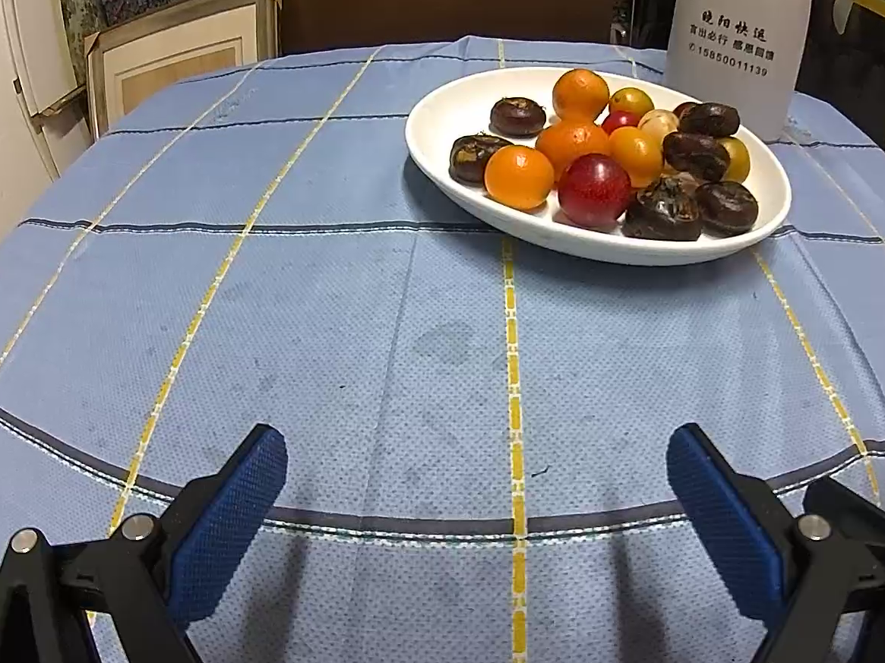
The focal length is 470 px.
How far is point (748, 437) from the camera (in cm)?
16.5
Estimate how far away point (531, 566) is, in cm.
13.4
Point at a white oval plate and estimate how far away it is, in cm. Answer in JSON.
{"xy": [454, 109], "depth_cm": 32.6}
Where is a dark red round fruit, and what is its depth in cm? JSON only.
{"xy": [594, 188], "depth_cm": 22.5}
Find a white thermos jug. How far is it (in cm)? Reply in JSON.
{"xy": [741, 14], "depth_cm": 30.0}
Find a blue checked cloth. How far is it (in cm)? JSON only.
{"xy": [358, 641], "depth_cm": 11.4}
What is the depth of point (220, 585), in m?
0.069
